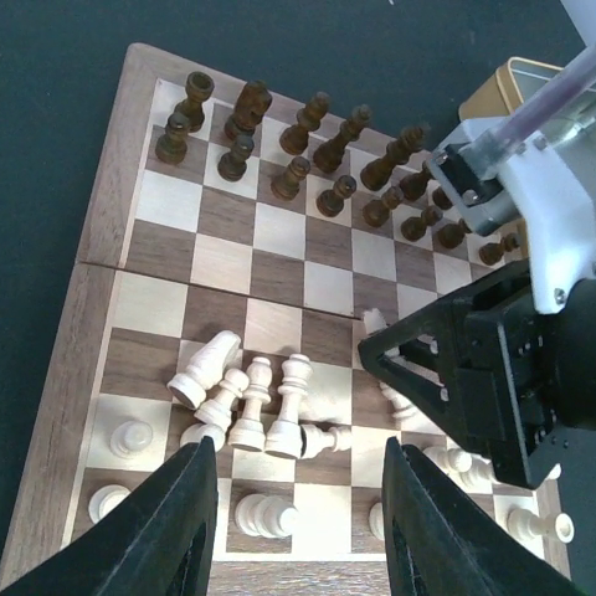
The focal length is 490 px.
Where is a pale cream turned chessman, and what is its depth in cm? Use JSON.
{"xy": [204, 371], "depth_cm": 21.2}
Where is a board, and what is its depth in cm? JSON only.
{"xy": [190, 255], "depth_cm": 24.4}
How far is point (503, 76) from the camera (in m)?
0.385
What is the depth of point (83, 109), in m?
0.275
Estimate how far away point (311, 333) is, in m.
0.258
